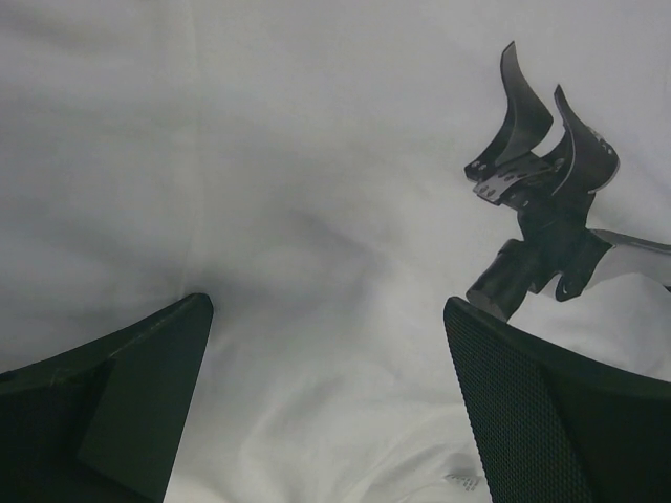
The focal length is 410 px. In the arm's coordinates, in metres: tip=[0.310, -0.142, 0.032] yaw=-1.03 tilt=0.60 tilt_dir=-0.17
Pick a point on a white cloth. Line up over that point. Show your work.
White cloth: at (262, 154)
Going straight down, the gripper lands at: (304, 281)
Gap right in the image ≈ -0.014 m
Gap up in the image ≈ 0.052 m
Image right, in the arm's axes = (cos(yaw), sin(yaw)) = (cos(-1.03), sin(-1.03)) = (0.515, -0.857)
Image up, in the arm's axes = (-sin(yaw), cos(yaw)) = (0.857, 0.515)
Move = gap right × image right + gap up × image up = -0.014 × (0.515, -0.857) + 0.052 × (0.857, 0.515) = (0.037, 0.039) m
Target = tip + move = (0.310, -0.142) + (0.037, 0.039) = (0.347, -0.103) m
Length of the move = √(0.037² + 0.039²) = 0.054 m
Lined up already (within 0.02 m)? 0.054 ≥ 0.02, so no
